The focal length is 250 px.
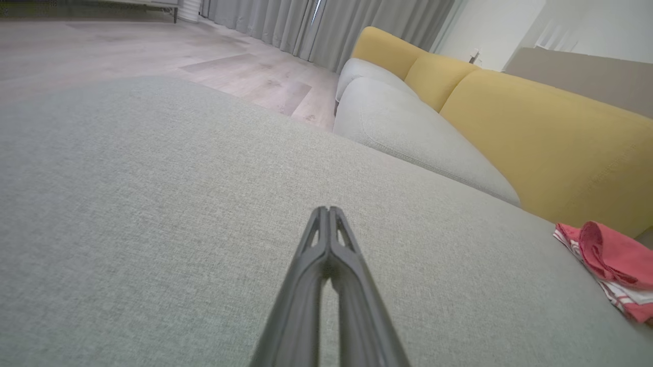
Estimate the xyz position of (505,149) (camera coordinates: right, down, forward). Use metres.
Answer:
(0.683, -0.172, 0.934)

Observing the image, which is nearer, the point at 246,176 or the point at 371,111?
the point at 246,176

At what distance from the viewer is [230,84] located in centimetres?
155.3

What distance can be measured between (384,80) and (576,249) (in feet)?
5.075

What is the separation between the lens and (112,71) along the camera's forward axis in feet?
3.701

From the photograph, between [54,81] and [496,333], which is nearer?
[496,333]

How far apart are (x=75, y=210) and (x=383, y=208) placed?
26.8 centimetres

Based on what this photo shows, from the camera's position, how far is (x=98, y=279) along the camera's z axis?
0.453ft

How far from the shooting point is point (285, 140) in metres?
0.340

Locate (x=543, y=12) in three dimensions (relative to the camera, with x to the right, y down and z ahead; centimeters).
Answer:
(131.9, -110.6, 142.5)

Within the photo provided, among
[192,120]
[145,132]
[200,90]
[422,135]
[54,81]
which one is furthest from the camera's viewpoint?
[54,81]

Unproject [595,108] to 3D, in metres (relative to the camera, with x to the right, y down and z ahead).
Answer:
(0.799, -0.255, 0.697)

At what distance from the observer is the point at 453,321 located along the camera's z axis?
0.666ft

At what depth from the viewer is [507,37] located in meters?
1.680

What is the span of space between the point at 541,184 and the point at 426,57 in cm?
192.4

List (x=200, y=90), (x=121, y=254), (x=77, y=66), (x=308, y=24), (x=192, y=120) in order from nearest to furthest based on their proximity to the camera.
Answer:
1. (x=121, y=254)
2. (x=192, y=120)
3. (x=200, y=90)
4. (x=77, y=66)
5. (x=308, y=24)

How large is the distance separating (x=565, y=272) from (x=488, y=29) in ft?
7.882

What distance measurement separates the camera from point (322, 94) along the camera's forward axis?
2.208m

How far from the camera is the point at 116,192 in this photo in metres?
0.184

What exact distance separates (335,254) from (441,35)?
3.778 meters

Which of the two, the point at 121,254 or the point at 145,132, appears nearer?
the point at 121,254

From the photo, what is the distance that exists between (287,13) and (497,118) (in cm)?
314.0

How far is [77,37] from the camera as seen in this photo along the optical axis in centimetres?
128.1
